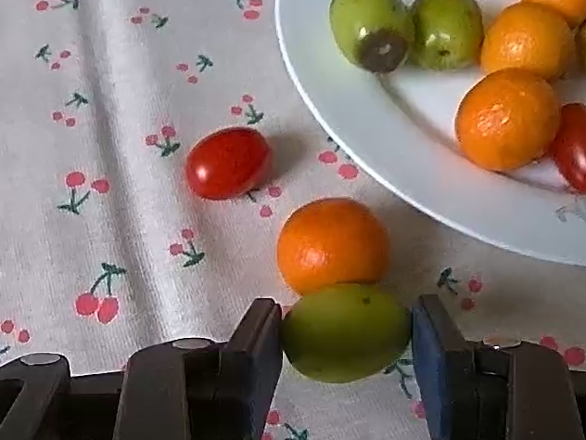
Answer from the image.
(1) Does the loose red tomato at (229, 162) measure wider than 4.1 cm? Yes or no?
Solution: no
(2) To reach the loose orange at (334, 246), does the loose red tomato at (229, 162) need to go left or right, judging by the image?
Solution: right
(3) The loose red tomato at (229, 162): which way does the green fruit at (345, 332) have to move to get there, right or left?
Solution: left
